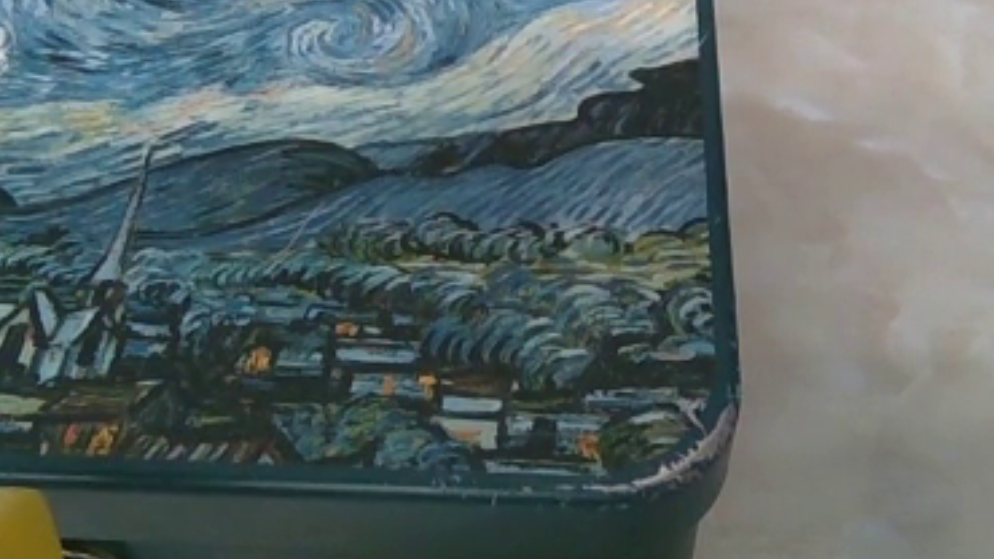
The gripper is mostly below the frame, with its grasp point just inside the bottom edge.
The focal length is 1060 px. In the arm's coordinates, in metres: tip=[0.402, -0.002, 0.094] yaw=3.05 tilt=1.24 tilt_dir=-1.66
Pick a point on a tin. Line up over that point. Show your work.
Tin: pixel (256, 159)
Where the gripper would land: below the image
Gap right in the image ~ -0.042 m
Gap up in the image ~ 0.055 m
Image right, in the arm's axes = (cos(yaw), sin(yaw)) = (cos(3.05), sin(3.05)) = (-0.996, 0.091)
Image up, in the arm's axes = (-sin(yaw), cos(yaw)) = (-0.091, -0.996)
Move = gap right * image right + gap up * image up = -0.042 * (-0.996, 0.091) + 0.055 * (-0.091, -0.996) = (0.037, -0.059) m
Goal = tip + move = (0.402, -0.002) + (0.037, -0.059) = (0.439, -0.061) m
Length of the move = sqrt(0.037**2 + (-0.059)**2) = 0.070 m
Already lined up (within 0.02 m)? 0.070 >= 0.02, so no
